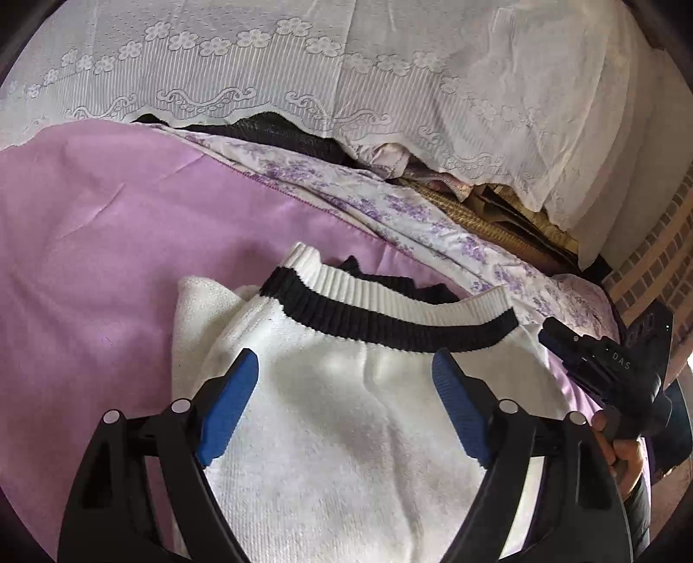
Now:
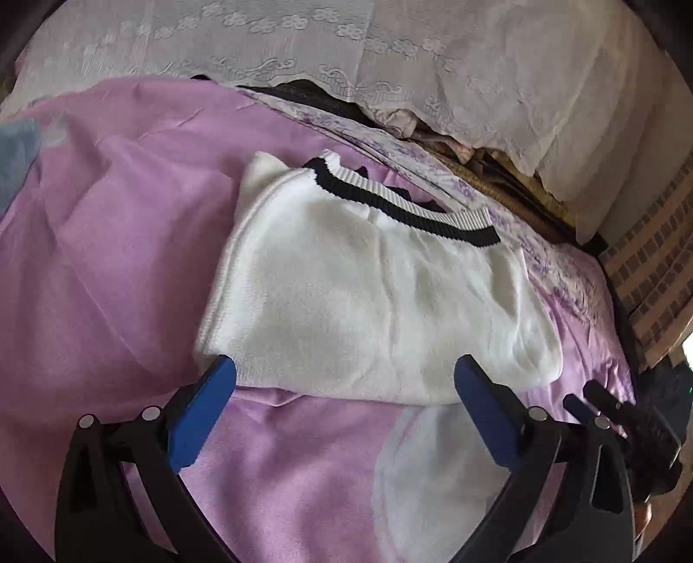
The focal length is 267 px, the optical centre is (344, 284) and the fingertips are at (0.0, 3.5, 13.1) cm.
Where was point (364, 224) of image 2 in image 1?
[360, 389]
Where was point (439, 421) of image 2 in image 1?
out of view
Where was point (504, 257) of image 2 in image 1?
[524, 348]
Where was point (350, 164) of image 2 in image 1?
[333, 251]
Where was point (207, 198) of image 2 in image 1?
[127, 380]
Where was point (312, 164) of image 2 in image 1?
[276, 284]
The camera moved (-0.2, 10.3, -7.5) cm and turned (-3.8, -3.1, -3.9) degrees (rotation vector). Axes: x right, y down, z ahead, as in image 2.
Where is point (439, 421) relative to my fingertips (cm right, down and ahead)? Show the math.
Match in image 1: out of view, so can't triangulate
Depth ≈ 13.8 cm
Right of the camera ≈ 5.7 cm
Down from the camera ≈ 8.2 cm
Offset = (right, down, depth) − fingertips = (5.7, 8.2, 13.8) − (0.0, 3.5, 13.1) = (5.7, 4.7, 0.7) cm
Is that point where the fingertips would close? no
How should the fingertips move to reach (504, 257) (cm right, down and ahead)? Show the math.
Match in image 1: (524, 348)
Lens distortion: too large to triangulate
Depth ≈ 28.9 cm
Right of the camera ≈ 19.9 cm
Down from the camera ≈ -3.3 cm
Offset = (right, down, depth) − fingertips = (19.9, -3.3, 28.9) − (0.0, 3.5, 13.1) = (19.9, -6.8, 15.8) cm
Is that point where the fingertips would close? no
